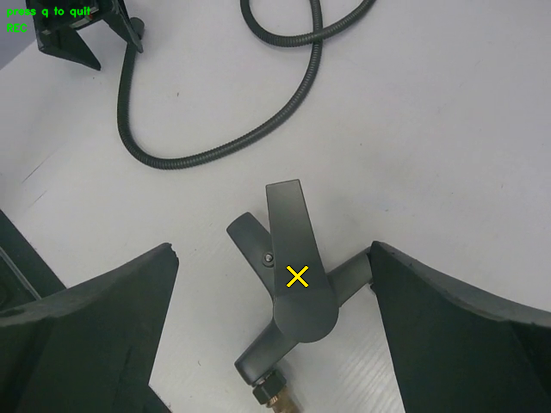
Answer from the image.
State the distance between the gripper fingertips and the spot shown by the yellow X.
Approximately 10.8 centimeters

